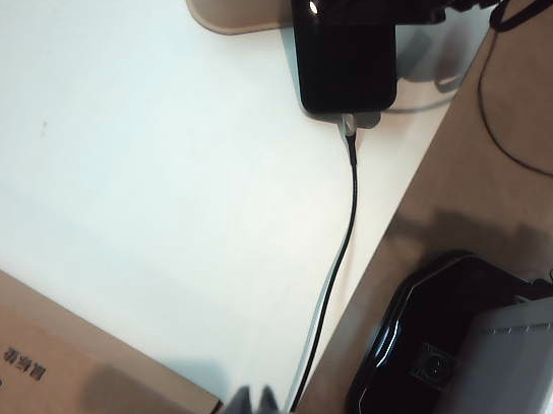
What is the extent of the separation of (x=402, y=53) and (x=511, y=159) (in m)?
0.90

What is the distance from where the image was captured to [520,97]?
3.951 ft

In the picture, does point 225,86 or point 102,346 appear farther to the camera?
point 225,86

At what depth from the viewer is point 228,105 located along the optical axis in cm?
40.4

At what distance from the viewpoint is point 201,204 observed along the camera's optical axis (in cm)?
38.7

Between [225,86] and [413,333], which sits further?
[413,333]

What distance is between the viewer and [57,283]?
37.5cm

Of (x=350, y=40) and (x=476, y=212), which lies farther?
(x=476, y=212)

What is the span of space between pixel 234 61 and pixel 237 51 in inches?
0.40

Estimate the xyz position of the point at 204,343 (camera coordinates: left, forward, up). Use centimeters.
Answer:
(5.6, 36.4, -10.7)

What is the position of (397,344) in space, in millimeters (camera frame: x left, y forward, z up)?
(-252, 944, -286)

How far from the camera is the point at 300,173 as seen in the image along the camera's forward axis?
392 millimetres

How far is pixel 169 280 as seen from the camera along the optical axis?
0.38 m

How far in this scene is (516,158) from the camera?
1.17 m

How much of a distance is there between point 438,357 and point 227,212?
71.7 centimetres

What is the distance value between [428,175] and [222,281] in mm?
913

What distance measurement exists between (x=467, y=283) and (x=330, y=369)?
36.6cm

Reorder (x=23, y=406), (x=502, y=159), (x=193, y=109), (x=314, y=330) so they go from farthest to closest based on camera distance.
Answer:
(x=502, y=159), (x=193, y=109), (x=314, y=330), (x=23, y=406)

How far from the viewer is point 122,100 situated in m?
0.41

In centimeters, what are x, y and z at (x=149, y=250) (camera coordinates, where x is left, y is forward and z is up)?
(10.2, 38.0, -3.5)

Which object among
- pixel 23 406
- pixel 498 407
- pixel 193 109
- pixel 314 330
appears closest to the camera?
pixel 23 406

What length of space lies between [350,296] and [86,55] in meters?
0.31

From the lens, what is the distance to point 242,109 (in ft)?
1.32
